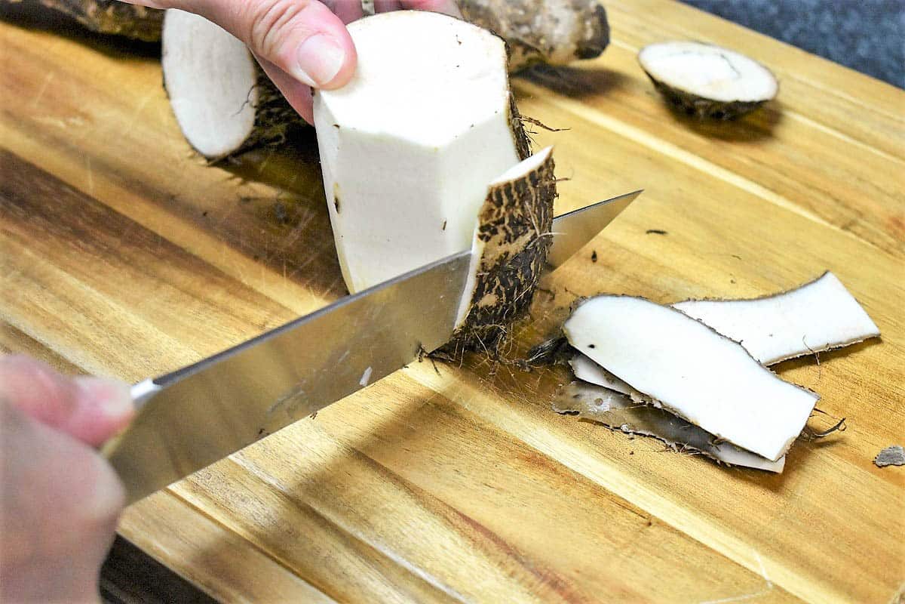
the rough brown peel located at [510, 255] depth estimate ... 0.44 meters.
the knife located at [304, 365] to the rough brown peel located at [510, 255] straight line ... 0.08 meters.
